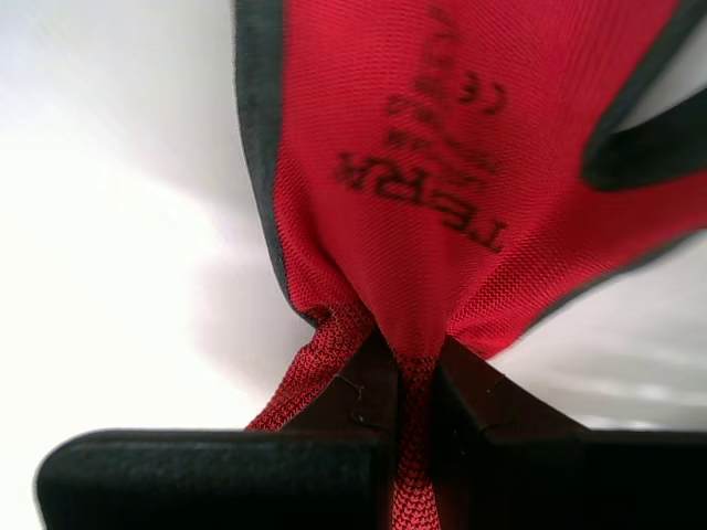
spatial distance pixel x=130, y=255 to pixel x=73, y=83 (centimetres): 5.4
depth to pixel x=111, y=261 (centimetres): 14.3
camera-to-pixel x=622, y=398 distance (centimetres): 17.9
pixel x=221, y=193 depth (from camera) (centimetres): 13.9
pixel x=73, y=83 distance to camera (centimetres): 12.5
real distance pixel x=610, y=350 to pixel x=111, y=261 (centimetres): 18.8
